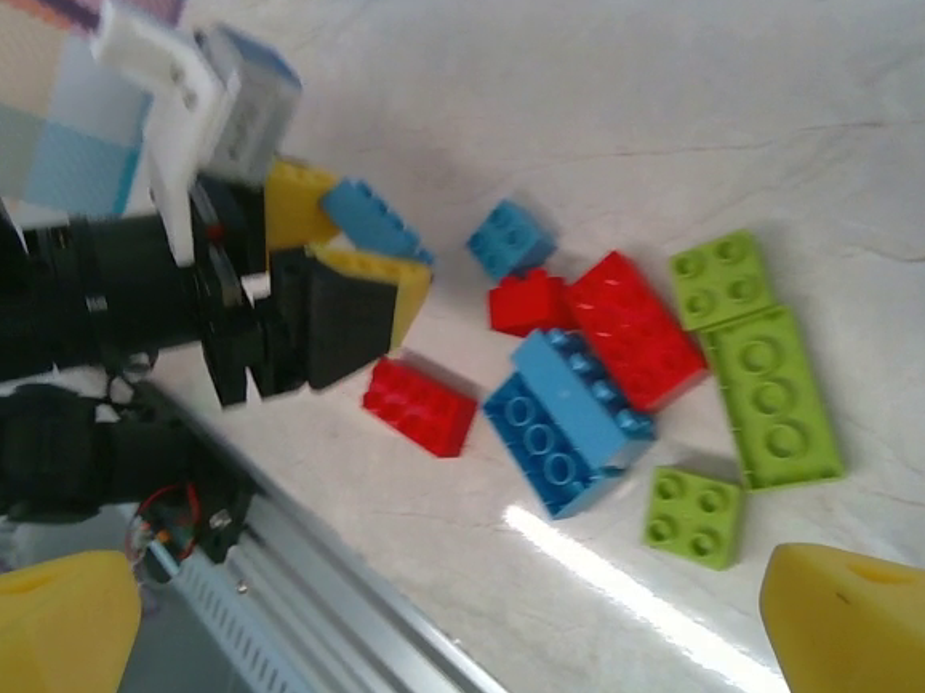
- Starting at the long blue brick at [360, 213] in the picture, which direction, left or right, leads horizontally to the larger blue brick at [575, 388]?
- Right
- If the long green brick at [784, 436] were moved halfway toward the long blue brick at [360, 213], would it then be right of the long blue brick at [360, 213] in the camera's view?
- Yes
- From the camera's view, if a tape measure were pulled out from the gripper to reach the small green brick at [695, 512], which way would it extend, left or right?
- Right
- If the long green brick at [784, 436] were shoved sideways into the larger blue brick at [575, 388], which side of the long green brick at [784, 436] would take the hit, left or right, as the camera sees it?
- Left
